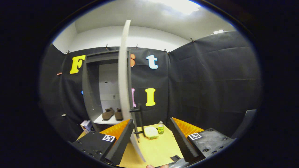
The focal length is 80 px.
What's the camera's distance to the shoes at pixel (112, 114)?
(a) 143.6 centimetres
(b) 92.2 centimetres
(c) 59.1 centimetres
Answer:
(c) 59.1 centimetres
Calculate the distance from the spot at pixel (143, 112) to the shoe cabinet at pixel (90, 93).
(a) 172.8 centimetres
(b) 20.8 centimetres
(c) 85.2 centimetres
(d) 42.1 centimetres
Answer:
(c) 85.2 centimetres
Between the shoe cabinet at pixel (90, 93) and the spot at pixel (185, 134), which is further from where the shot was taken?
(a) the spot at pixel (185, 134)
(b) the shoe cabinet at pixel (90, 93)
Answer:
(b) the shoe cabinet at pixel (90, 93)
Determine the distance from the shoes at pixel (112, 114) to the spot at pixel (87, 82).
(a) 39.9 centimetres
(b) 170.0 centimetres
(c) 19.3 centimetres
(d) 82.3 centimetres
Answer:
(a) 39.9 centimetres
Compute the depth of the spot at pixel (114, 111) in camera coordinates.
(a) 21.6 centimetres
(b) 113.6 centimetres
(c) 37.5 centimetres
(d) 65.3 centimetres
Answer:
(d) 65.3 centimetres
